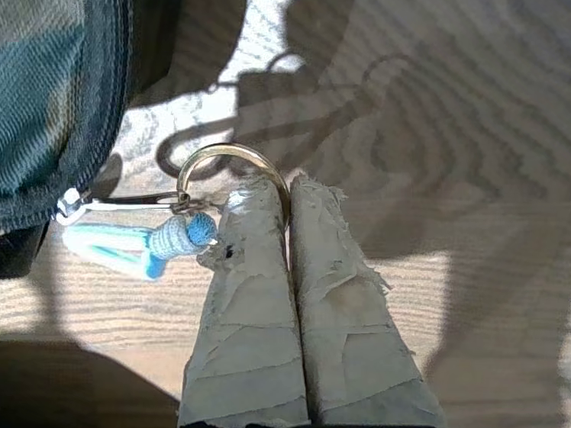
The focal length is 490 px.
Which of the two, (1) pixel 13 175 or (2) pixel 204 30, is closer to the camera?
(1) pixel 13 175

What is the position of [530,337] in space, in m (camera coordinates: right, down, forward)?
(0.190, 0.097, 0.400)

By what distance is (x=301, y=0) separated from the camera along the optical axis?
0.28m

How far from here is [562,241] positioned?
1.181 ft

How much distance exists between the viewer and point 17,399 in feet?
1.27

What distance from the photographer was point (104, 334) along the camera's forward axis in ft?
1.20

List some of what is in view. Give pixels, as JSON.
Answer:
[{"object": "zipper slider", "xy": [72, 203]}, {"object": "light-blue tassel", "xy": [140, 246]}]

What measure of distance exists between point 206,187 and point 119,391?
0.20 m

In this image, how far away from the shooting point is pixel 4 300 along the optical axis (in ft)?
1.13

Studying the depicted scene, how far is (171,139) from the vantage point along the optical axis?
1.000 ft

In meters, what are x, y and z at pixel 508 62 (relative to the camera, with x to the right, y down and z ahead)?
(0.130, -0.089, 0.302)

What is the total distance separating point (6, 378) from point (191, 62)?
295mm

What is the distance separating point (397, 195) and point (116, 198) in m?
0.18

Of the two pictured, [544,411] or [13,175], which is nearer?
[13,175]

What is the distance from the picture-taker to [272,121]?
1.002ft

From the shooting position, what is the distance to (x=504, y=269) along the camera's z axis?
1.205ft

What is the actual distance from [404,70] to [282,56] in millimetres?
72
